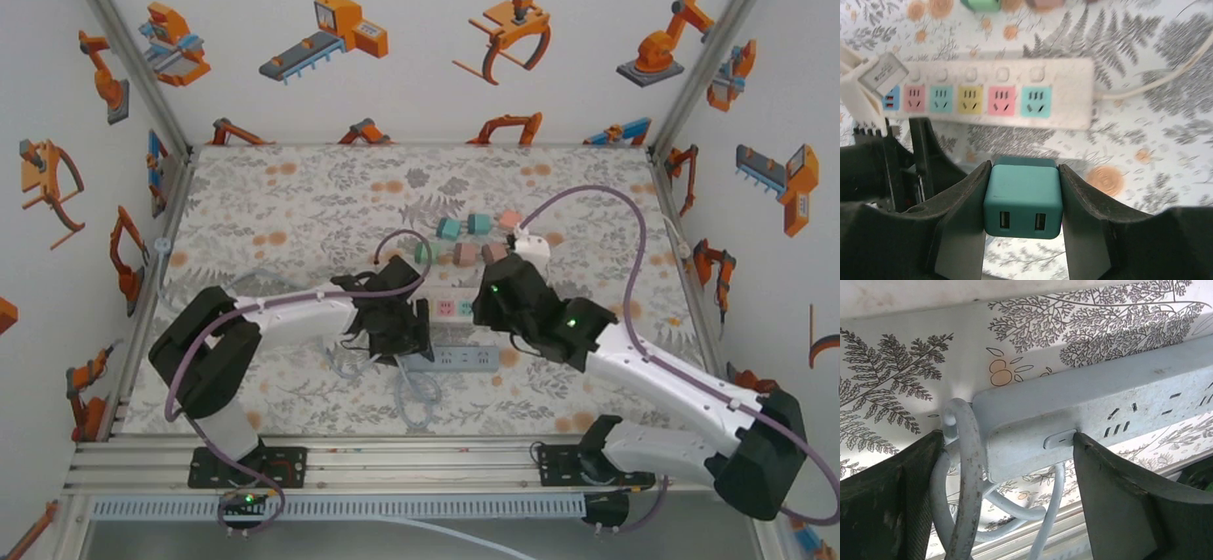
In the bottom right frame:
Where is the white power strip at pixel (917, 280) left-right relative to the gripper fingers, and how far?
2.2 centimetres left.
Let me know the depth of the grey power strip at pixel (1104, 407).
14.3 centimetres.
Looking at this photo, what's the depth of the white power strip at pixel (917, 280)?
7.2 centimetres.
